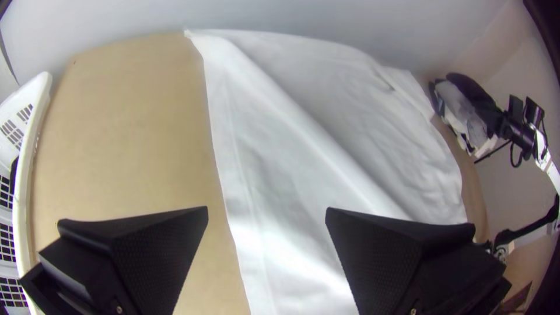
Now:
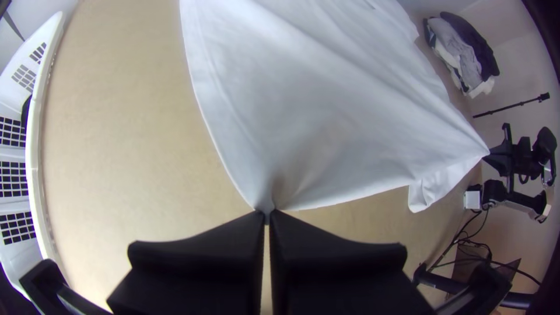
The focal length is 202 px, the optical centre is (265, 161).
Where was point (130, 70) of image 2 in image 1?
[133, 201]
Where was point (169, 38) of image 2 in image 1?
[181, 158]
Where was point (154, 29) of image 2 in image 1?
[159, 138]
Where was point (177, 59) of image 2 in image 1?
[195, 194]
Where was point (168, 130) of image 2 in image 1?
[199, 292]
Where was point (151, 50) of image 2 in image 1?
[158, 174]
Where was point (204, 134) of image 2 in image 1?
[243, 295]
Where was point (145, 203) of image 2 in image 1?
out of view
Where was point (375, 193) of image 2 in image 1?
hidden
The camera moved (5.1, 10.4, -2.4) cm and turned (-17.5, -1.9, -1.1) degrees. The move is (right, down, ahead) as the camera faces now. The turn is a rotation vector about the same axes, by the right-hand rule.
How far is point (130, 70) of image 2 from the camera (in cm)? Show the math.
Match in image 1: (133, 201)
Lens distortion: too large to triangulate
Estimated depth ≈ 19.9 cm
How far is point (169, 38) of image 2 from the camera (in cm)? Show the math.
Match in image 1: (181, 158)
Lens distortion: too large to triangulate
Estimated depth ≈ 21.5 cm
